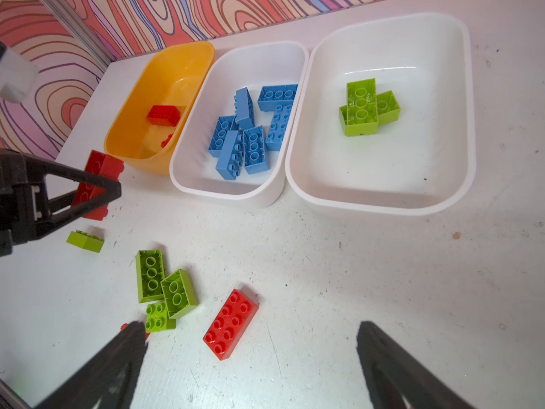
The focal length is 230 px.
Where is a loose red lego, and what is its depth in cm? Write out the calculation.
Position in the image: (231, 324)
Edge pixels: (216, 316), (243, 333)
Size in the image = √((243 - 216)² + (333 - 316)²) = 32 px
Actual size ≈ 3.5 cm
Depth = focal length · actual size / size in the image = 230 · 3.5 / 32 = 25.2 cm
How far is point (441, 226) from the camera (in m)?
0.24
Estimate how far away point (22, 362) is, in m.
0.37
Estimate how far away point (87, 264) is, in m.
0.40
